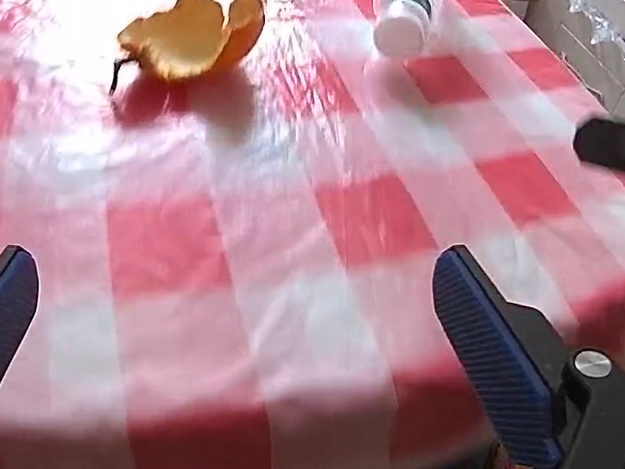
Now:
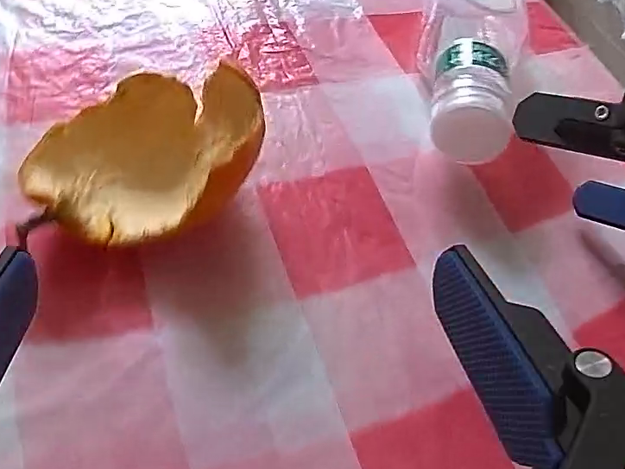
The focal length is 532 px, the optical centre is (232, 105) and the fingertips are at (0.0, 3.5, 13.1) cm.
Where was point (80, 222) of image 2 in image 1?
[152, 64]
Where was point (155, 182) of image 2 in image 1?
[198, 56]
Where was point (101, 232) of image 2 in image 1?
[164, 72]
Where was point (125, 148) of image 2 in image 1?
[180, 38]
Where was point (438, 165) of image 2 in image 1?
[382, 66]
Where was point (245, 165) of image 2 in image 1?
[253, 33]
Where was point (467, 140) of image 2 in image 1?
[396, 42]
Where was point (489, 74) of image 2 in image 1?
[414, 4]
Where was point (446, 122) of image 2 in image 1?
[381, 30]
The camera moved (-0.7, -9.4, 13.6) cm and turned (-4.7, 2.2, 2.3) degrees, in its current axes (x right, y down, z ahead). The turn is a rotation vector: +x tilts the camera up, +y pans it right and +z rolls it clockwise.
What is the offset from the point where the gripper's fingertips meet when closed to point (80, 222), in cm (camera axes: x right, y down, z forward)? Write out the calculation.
Match in image 1: (152, 64)
Lens distortion: small
Corrected for the turn = (152, 64) rotated by (4.7, -2.2, -2.3) degrees = (128, 23)
Shift in y = 23 - 222 = -199 px
Pixels from centre = 23 - 105 = -82 px
Depth = (focal length · move down - pixels from centre · move ahead) / shift = (532 · (-9.4) - (-82) · 13.6) / (-199) = (-5000.8 - (-1115.2)) / (-199) = -3885.6 / (-199) = 19.5 cm
Right of the camera ≈ -5.8 cm
Down from the camera ≈ 4.5 cm
From the fingertips = (right, down, depth) - fingertips = (-5.8, 4.5, 19.5) - (0.0, 3.5, 13.1) = (-5.8, 1.0, 6.4) cm
Between the fingers? no
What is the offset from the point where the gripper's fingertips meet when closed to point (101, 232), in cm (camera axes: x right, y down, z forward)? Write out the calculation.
Match in image 1: (164, 72)
Lens distortion: small
Corrected for the turn = (164, 72) rotated by (4.7, -2.2, -2.3) degrees = (140, 31)
Shift in y = 31 - 232 = -201 px
Pixels from centre = 31 - 105 = -74 px
Depth = (focal length · move down - pixels from centre · move ahead) / shift = (532 · (-9.4) - (-74) · 13.6) / (-201) = (-5000.8 - (-1006.4)) / (-201) = -3994.4 / (-201) = 19.9 cm
Right of the camera ≈ -5.1 cm
Down from the camera ≈ 4.9 cm
From the fingertips = (right, down, depth) - fingertips = (-5.1, 4.9, 19.9) - (0.0, 3.5, 13.1) = (-5.1, 1.4, 6.8) cm
Between the fingers? no
